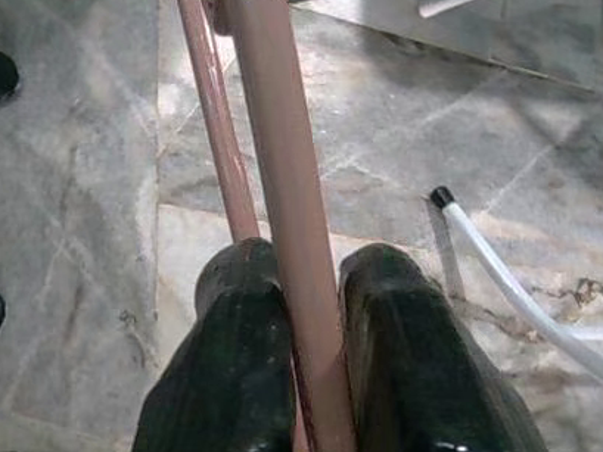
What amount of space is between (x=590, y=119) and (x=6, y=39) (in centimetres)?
89.3

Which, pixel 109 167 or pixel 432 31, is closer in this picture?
pixel 109 167

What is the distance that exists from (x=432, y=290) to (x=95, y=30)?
808 millimetres

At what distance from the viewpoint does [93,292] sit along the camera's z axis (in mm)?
749

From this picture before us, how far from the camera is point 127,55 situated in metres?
0.796

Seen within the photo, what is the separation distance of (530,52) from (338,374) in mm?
1040

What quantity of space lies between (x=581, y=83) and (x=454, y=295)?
42.5cm

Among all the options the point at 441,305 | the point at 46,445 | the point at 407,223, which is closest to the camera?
the point at 441,305

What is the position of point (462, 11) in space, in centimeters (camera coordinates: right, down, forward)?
(24.8, -33.5, 97.5)

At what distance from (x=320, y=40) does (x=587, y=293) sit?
0.584m

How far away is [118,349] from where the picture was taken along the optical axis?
75.0cm

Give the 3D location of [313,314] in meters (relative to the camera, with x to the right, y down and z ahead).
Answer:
(0.001, 0.011, 0.077)

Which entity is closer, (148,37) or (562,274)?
(148,37)

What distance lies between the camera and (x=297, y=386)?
0.259ft

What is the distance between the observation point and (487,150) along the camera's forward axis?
0.963 m

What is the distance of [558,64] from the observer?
1.022 metres

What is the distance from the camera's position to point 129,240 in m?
0.769

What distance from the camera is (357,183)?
2.907 feet

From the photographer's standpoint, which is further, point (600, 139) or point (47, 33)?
point (600, 139)

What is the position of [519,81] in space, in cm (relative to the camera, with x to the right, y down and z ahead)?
(34.5, -22.9, 99.6)

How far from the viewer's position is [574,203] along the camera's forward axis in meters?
1.006

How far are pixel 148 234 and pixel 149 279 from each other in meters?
0.058

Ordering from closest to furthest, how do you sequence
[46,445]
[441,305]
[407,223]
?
[441,305], [46,445], [407,223]
